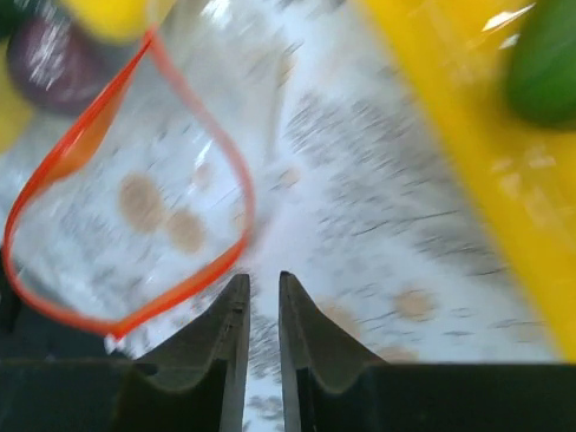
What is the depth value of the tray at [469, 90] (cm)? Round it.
20 cm
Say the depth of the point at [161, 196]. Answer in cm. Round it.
29 cm
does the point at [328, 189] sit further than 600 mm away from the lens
no
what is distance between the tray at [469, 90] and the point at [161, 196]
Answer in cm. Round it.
19 cm
